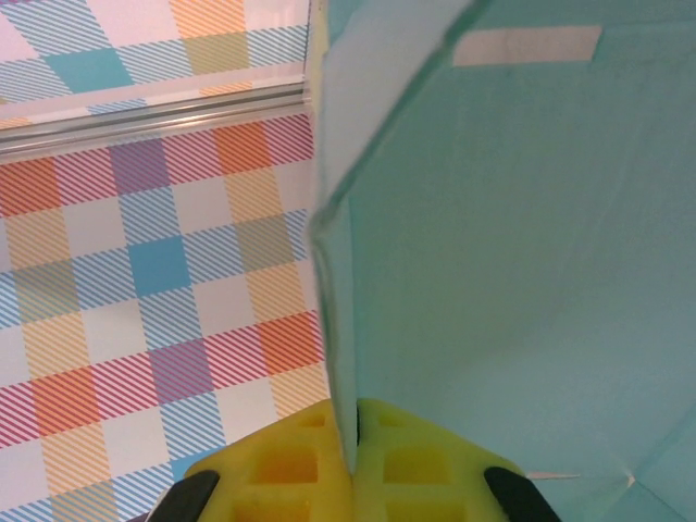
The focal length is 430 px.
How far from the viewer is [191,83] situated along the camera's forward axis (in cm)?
67.5

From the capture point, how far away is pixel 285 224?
2.431ft

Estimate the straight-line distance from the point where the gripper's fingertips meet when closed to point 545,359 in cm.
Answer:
8.0

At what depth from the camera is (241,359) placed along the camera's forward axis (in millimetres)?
698

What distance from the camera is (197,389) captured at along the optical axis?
68.1cm

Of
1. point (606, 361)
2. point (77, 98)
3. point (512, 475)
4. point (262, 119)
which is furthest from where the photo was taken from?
point (262, 119)

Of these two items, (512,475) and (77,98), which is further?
(77,98)

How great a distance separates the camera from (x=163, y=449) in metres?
0.661

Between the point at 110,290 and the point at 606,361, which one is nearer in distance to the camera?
the point at 606,361

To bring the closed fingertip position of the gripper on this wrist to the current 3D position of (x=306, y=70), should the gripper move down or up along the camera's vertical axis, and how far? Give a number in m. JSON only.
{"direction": "up", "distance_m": 0.343}

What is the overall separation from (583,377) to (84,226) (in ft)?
2.469

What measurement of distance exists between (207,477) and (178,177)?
0.735 meters

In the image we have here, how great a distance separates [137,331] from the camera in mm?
681

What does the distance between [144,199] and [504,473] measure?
2.477ft

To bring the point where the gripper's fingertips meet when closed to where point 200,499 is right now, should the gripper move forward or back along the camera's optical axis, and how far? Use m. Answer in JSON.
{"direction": "back", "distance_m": 0.036}

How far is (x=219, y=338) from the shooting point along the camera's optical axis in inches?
27.46

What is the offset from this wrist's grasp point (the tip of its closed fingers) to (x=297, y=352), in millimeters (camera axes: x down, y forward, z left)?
(115, 619, 77)

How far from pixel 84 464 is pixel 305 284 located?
43.4 cm

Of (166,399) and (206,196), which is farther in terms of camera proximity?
(206,196)

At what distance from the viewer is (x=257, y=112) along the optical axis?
75.4cm

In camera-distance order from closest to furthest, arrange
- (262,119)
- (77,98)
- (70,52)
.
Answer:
(70,52), (77,98), (262,119)

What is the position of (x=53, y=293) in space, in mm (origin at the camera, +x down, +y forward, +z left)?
(49, 672, 459)

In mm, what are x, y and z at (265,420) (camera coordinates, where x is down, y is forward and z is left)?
(255, 689, 125)

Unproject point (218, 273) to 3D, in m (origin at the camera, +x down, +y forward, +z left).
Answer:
(0.018, 0.713, 0.209)

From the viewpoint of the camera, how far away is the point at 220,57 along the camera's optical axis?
62.8 centimetres

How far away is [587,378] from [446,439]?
9.9 centimetres

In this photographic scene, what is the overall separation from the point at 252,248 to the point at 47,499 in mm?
482
